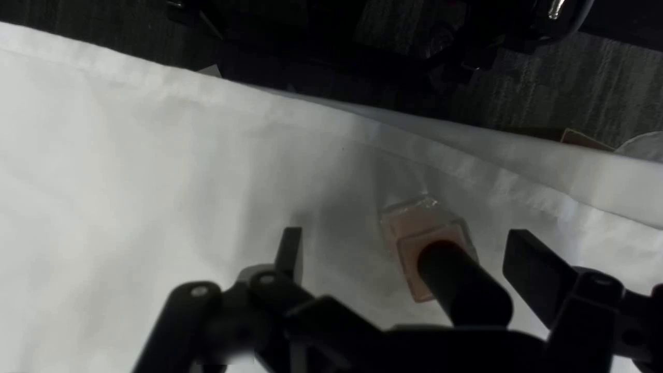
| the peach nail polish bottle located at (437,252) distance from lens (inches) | 5 |
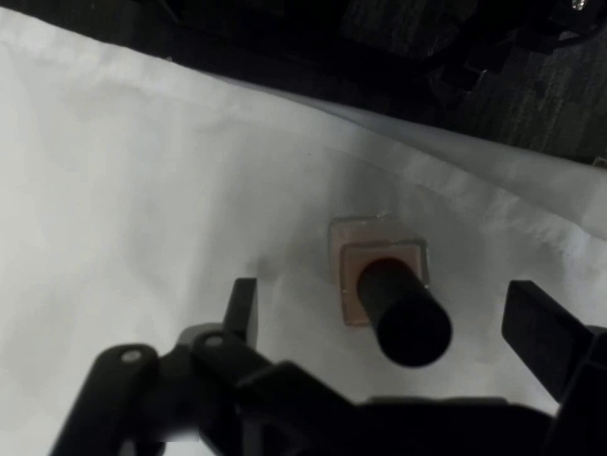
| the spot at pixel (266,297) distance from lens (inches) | 7 |
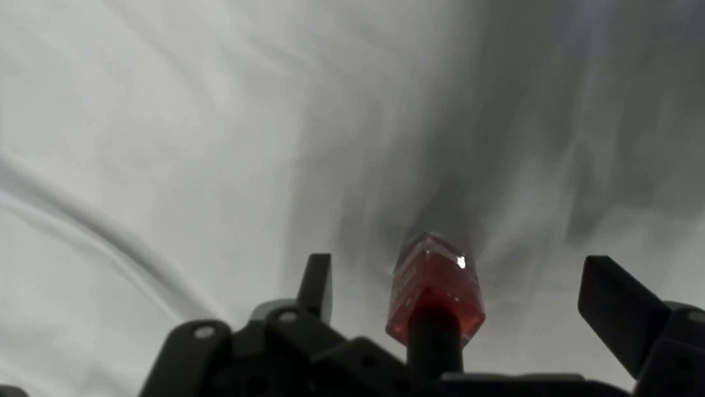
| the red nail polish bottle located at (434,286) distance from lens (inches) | 7 |
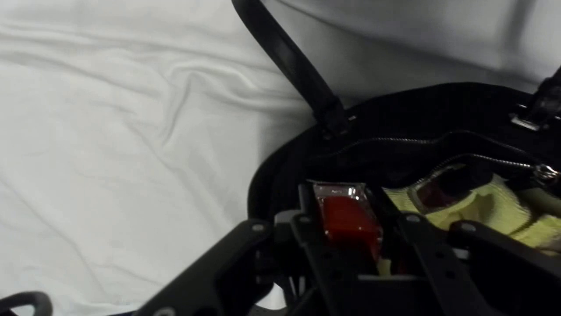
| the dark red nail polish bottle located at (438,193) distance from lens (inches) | 10 |
